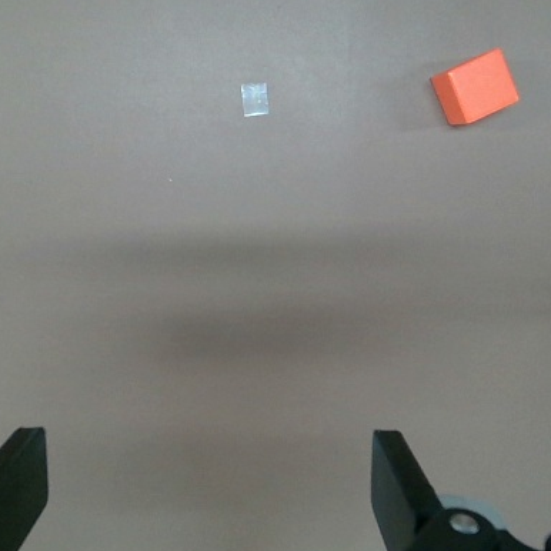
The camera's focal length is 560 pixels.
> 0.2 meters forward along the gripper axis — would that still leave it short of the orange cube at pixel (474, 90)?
Yes.
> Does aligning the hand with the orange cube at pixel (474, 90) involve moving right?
Yes.
